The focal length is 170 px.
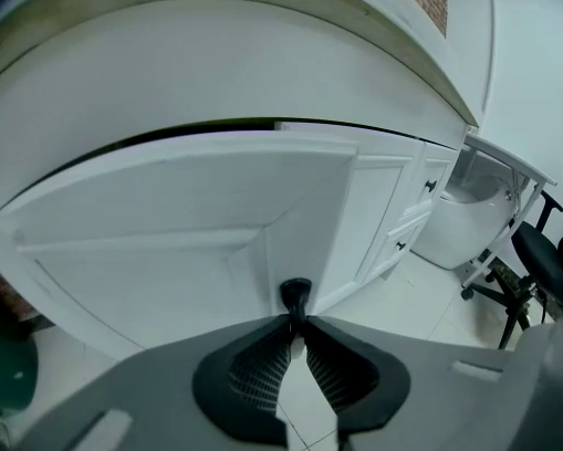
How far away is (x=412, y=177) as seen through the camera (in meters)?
0.276

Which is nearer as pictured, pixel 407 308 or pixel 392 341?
pixel 392 341

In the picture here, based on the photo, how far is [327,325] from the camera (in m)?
0.083

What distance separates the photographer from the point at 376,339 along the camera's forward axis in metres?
0.061

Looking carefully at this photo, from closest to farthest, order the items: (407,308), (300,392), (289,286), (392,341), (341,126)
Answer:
(392,341) → (289,286) → (341,126) → (300,392) → (407,308)

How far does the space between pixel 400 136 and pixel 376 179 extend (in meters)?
0.076

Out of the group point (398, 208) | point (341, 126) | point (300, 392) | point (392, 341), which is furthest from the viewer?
point (300, 392)

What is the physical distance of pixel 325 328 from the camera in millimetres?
79

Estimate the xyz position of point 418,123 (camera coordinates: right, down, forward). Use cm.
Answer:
(21.1, -16.9, 19.4)

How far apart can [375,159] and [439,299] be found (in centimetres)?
92.7

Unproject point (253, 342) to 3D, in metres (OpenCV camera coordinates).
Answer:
(-0.014, 0.056, 0.069)

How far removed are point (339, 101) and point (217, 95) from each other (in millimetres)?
108

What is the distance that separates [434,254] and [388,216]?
841mm

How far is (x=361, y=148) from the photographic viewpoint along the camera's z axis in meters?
0.181

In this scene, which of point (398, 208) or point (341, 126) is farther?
point (398, 208)

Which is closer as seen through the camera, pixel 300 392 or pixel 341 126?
pixel 341 126

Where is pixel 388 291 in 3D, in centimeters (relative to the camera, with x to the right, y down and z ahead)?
(51.3, 31.3, 66.7)

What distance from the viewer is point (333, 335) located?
0.234 ft

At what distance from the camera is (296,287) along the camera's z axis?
0.344ft

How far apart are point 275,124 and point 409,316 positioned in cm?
86.6

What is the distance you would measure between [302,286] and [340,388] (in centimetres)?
6.5

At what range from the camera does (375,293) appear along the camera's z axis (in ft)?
2.169

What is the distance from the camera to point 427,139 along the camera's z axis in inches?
9.25
